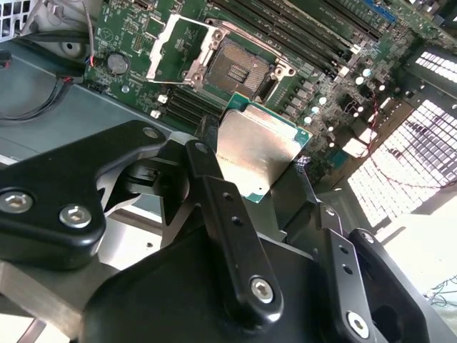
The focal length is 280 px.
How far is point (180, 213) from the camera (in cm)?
9.9
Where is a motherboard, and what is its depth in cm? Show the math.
Pixel: (313, 61)
Edge pixels: (85, 77), (391, 77)
Apparent size = 391 - 85 = 306 px
Actual size ~ 32.3 cm
Depth = focal length * actual size / apparent size = 280 * 32.3 / 306 = 29.6 cm
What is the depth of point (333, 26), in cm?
26.5
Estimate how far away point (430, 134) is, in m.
0.248
